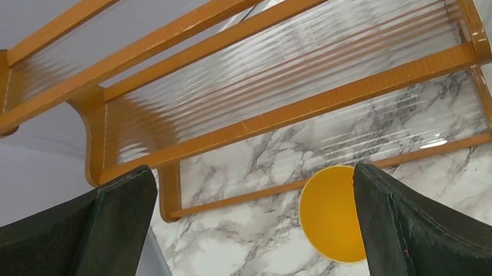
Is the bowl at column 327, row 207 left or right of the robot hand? right
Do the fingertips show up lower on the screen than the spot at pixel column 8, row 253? no
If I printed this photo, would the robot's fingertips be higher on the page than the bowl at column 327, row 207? yes
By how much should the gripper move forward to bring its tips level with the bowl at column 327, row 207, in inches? 4
